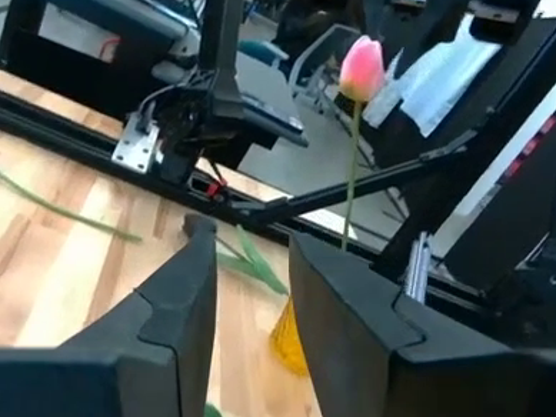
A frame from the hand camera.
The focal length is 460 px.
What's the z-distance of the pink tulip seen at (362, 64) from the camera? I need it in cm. 35.2
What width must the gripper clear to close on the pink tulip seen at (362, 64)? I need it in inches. 1.3
